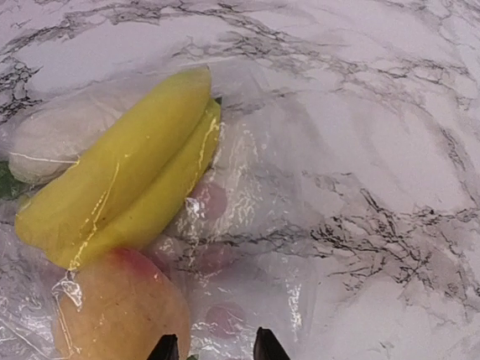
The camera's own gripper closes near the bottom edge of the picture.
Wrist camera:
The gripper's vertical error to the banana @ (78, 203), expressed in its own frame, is 2.5 cm up.
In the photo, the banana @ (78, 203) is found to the left of the gripper.
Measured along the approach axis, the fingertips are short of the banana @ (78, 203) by 6.0 cm.
